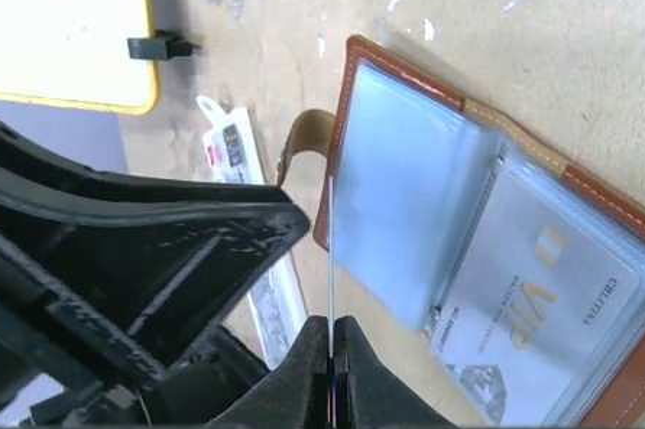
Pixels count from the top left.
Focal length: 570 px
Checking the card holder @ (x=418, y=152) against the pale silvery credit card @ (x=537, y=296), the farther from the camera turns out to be the card holder.
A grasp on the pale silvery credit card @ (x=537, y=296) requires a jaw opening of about 6 centimeters.
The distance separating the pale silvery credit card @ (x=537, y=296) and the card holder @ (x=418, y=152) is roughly 7 centimeters.
